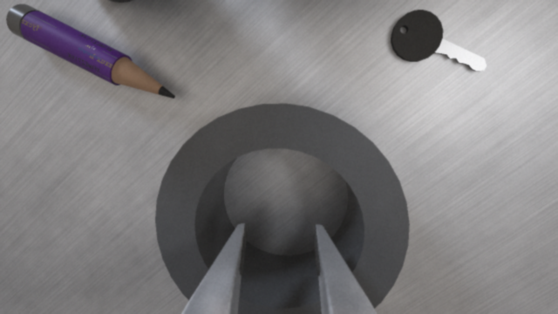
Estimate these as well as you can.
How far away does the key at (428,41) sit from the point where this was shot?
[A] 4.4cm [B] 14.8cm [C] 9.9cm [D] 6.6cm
B
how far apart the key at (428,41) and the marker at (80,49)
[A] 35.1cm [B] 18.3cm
B
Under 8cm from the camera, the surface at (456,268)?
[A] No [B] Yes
A
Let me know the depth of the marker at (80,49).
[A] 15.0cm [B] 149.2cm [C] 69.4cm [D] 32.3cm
A
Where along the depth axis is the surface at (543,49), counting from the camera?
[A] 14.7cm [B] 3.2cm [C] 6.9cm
A
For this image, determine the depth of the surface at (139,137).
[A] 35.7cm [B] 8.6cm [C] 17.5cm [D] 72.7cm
C
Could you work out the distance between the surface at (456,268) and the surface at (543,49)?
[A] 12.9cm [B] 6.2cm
A
